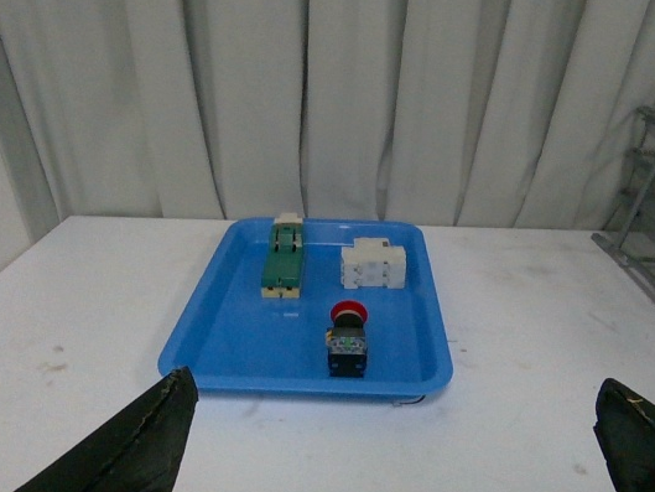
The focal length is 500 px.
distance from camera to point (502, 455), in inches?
15.2 in

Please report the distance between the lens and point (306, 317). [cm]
54.5 cm

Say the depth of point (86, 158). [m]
0.721 m

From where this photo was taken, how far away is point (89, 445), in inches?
2.9 in

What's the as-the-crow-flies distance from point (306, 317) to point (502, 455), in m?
0.246 m

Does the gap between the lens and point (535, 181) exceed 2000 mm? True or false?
false

